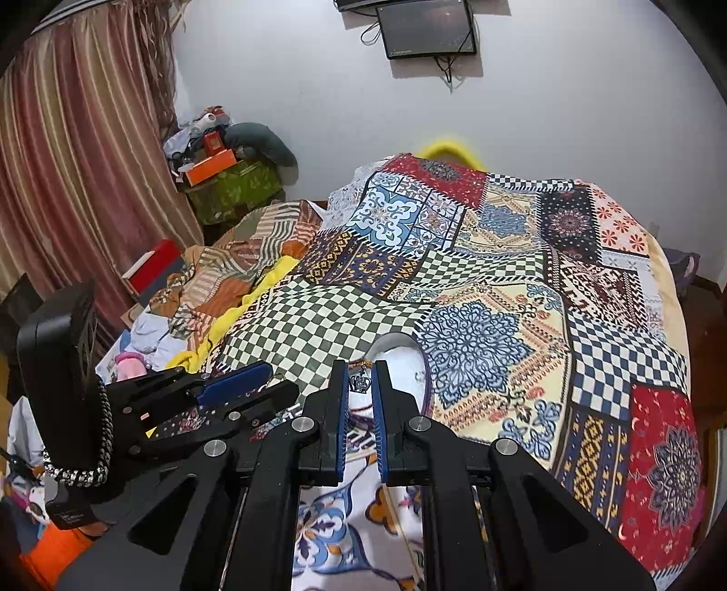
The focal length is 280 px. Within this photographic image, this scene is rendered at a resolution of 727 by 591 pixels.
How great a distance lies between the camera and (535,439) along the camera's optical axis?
17.0cm

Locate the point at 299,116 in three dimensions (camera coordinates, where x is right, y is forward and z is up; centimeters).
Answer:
(-31.0, 131.5, 103.8)

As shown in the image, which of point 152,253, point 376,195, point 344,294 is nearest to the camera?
point 344,294

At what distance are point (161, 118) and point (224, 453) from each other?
221.7 centimetres

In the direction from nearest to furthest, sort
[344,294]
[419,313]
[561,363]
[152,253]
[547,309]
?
[561,363] → [547,309] → [419,313] → [344,294] → [152,253]

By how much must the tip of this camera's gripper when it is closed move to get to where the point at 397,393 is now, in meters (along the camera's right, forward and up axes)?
(0.014, -0.034, 0.004)

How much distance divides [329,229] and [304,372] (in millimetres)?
359

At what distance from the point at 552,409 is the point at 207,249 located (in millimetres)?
1054

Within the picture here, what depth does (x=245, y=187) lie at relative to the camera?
141.4 cm

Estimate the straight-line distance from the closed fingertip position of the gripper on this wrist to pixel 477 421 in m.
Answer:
0.144

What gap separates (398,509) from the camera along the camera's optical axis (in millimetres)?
162

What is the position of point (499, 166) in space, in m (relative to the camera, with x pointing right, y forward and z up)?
(0.688, 1.098, 0.637)

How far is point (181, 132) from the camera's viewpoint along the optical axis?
136.6 centimetres

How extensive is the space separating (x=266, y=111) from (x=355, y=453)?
1779 mm

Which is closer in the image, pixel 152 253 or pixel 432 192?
pixel 432 192

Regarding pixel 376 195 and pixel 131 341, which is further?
pixel 131 341

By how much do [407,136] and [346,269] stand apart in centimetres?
107.9

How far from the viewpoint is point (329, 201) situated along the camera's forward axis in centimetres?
62.4

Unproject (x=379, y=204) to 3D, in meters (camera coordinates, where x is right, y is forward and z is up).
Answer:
(0.049, 0.534, 0.190)

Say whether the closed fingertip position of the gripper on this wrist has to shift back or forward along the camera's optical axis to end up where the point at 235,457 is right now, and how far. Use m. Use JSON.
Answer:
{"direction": "back", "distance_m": 0.064}

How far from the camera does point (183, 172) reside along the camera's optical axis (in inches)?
50.87

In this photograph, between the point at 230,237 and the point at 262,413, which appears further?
the point at 230,237

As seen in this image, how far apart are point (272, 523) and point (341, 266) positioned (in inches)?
17.70

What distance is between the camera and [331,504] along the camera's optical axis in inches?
7.22

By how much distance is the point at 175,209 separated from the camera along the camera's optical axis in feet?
4.788

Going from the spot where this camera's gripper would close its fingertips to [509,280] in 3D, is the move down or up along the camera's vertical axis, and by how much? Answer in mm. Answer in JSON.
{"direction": "up", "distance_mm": 64}

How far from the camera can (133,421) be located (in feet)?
0.386
